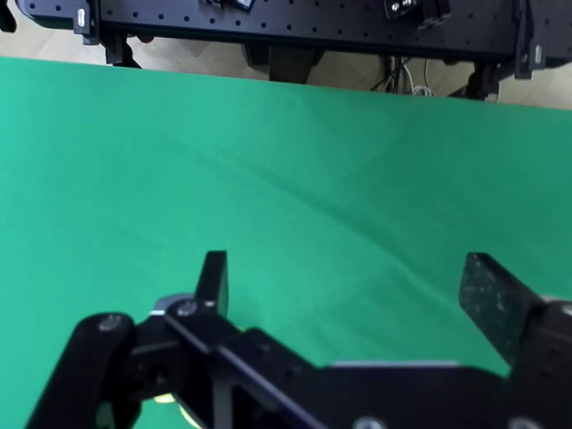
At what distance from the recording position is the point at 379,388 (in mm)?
89

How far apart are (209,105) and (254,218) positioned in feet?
0.47

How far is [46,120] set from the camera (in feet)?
1.66

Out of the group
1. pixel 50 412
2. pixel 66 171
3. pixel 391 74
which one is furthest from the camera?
pixel 391 74

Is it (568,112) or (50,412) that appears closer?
(50,412)

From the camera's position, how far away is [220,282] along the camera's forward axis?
0.430ft

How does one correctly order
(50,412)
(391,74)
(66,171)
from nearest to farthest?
(50,412)
(66,171)
(391,74)

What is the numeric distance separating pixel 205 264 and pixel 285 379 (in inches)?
2.54

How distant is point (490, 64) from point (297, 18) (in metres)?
0.24

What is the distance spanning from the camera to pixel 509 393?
3.10 inches

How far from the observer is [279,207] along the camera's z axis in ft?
1.72

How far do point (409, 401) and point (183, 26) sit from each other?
521 millimetres

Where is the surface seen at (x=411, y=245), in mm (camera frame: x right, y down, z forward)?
(150, 38, 535)

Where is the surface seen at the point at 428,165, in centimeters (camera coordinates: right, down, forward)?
(17.0, -5.8, 53.1)

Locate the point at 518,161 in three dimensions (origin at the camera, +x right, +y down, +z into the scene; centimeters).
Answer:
(27.7, -6.4, 53.7)

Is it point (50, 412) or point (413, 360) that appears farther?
point (413, 360)

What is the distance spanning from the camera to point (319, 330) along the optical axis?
53.4 cm

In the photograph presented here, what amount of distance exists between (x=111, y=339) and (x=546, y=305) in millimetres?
114

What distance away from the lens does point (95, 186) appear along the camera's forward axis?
20.16 inches

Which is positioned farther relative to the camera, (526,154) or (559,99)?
(559,99)

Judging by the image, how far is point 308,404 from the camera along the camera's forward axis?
7.4 cm

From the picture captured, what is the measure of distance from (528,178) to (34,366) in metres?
0.64

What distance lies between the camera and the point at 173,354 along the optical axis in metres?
0.11
